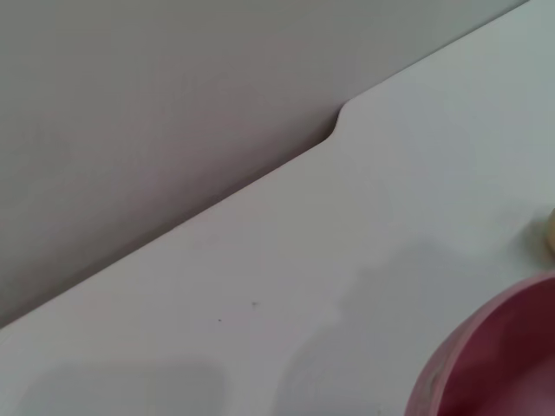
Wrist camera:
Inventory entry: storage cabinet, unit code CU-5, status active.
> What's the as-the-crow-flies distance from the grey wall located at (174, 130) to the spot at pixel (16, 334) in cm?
approx. 15.2 cm
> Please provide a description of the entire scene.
A white surface with a notched edge runs diagonally beside a plain, greyish-white wall. Part of a pink, round-rimmed container is visible in the lower right corner, and a small portion of a tan object appears at the right edge. Soft shadows and a couple of tiny dark specks can be seen on the white surface.
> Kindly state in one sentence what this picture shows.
The picture shows a white surface next to a pale wall, with part of a pink, rounded container in the lower right corner.
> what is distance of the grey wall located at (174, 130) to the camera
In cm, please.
approx. 33.9 cm
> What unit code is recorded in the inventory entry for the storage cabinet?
CU-5
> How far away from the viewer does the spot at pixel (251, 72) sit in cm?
approx. 35.4 cm
